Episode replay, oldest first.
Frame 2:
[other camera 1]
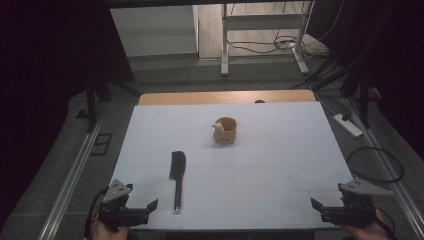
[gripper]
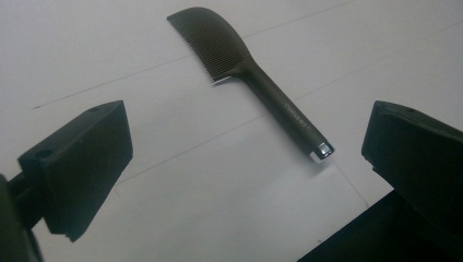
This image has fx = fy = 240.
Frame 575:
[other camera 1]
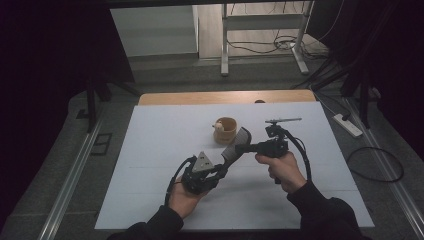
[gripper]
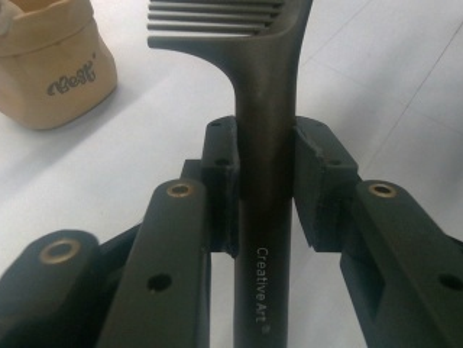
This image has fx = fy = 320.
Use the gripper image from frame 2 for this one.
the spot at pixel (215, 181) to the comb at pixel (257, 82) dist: 0.097 metres.
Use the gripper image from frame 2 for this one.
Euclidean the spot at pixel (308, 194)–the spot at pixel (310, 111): 0.079 metres.
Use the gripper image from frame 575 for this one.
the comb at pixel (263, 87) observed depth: 0.094 metres.
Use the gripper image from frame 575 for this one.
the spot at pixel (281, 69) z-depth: 0.095 metres.
